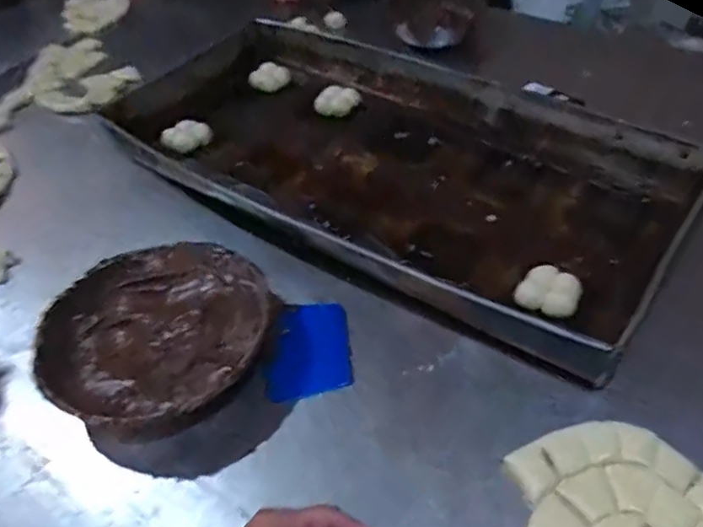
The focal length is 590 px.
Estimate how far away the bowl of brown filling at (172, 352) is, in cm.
65.9
